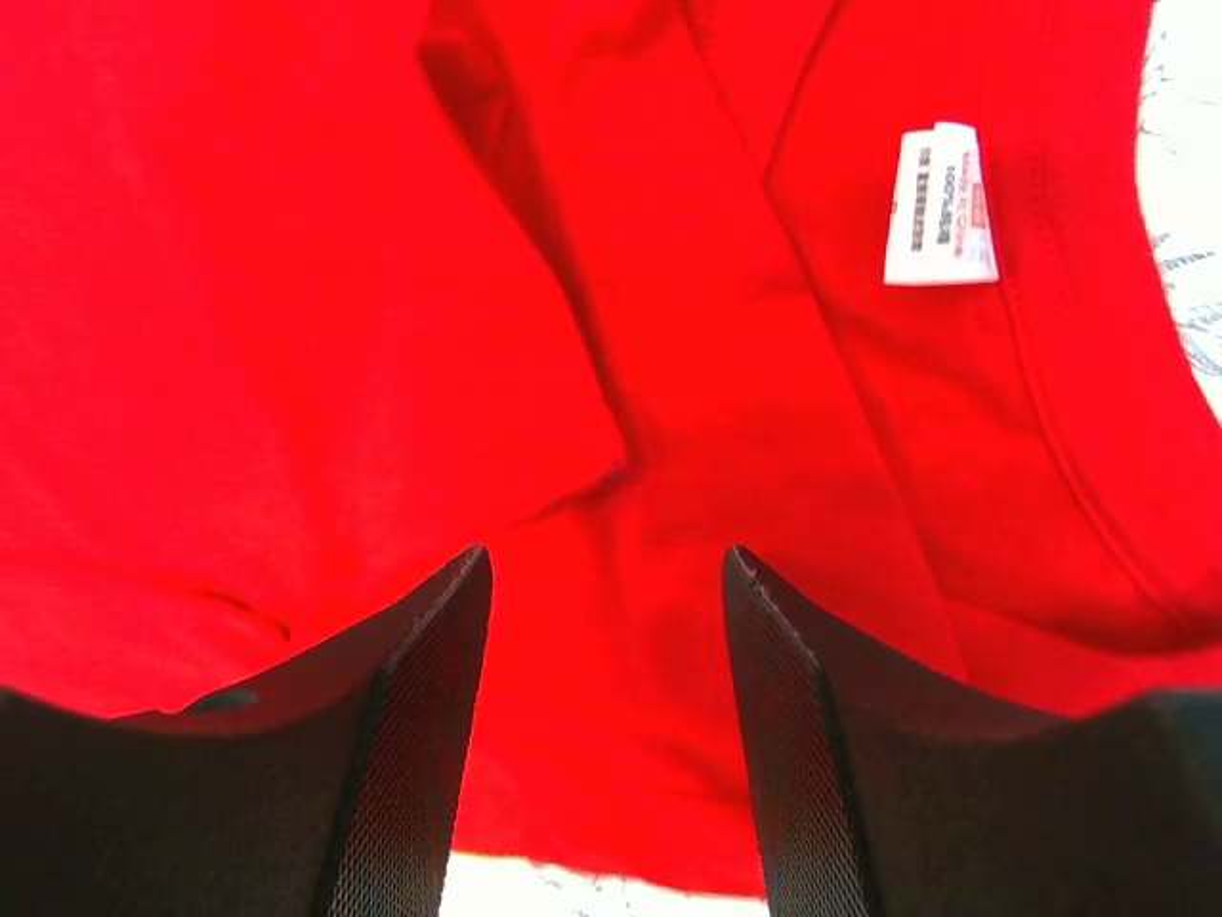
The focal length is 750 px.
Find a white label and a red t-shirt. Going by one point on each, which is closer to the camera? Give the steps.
White label: at (940, 239), depth ≈ 13.6 cm
Red t-shirt: at (358, 314), depth ≈ 19.6 cm
Comparison: 13.6 < 19.6
Closer to the camera: white label
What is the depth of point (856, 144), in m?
0.145
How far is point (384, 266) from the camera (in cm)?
18.9
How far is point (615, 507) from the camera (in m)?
0.187
